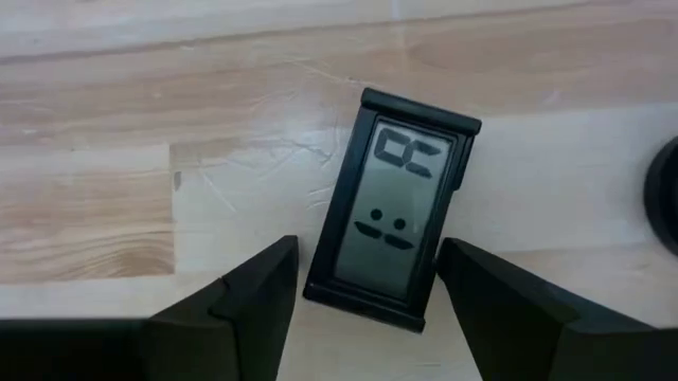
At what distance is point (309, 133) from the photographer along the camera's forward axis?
11.2 cm

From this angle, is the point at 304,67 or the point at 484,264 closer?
the point at 484,264

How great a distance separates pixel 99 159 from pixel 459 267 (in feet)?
0.405

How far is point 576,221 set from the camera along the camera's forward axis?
0.103 meters

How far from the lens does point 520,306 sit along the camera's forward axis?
68 mm

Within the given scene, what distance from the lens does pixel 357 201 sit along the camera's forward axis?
0.330ft

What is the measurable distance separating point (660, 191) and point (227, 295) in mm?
120

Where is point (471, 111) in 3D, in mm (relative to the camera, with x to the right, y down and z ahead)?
(42, -25, 108)

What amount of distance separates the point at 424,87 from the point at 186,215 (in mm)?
88

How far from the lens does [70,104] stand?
4.79 inches

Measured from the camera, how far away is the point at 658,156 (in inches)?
4.00

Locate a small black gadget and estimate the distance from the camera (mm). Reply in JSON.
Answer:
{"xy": [397, 206], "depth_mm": 100}

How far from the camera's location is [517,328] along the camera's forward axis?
2.72 inches

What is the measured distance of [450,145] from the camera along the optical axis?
9.8 cm

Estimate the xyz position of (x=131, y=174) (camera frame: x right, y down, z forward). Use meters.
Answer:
(-0.071, -0.006, 0.118)

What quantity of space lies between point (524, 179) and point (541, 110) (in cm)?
2.2

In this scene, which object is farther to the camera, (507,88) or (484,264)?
(507,88)
